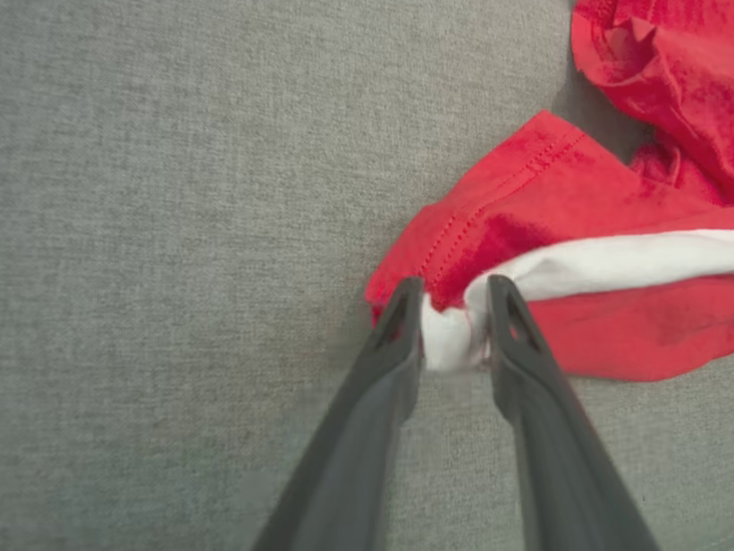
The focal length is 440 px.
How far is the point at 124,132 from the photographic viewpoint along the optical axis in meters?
0.133

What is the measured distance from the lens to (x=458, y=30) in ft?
0.574

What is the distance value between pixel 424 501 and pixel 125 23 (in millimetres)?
173

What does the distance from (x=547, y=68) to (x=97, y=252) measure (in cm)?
18.4

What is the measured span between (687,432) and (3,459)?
231mm

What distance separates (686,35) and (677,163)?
0.062 meters

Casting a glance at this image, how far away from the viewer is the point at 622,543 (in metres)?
0.050

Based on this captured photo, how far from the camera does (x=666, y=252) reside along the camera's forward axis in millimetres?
125

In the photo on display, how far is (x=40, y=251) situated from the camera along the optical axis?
12.3 cm

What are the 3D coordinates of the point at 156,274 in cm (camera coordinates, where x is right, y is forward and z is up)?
(-5.7, 12.8, 0.1)

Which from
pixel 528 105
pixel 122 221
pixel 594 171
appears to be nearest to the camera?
pixel 122 221

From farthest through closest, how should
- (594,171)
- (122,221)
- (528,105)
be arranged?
(528,105) > (594,171) > (122,221)

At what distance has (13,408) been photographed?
0.116m

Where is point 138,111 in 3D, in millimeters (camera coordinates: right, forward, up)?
(-65, 135, 47)

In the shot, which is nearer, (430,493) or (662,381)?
(430,493)

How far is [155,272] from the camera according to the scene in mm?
128

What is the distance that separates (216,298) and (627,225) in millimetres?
137

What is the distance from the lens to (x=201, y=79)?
5.58 inches

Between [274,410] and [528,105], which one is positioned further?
[528,105]

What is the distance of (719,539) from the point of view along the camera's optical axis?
0.168 meters

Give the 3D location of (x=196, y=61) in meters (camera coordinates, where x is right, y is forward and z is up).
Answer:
(-0.053, 0.143, 0.067)

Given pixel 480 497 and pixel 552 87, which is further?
pixel 552 87

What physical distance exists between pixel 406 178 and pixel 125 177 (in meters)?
0.083
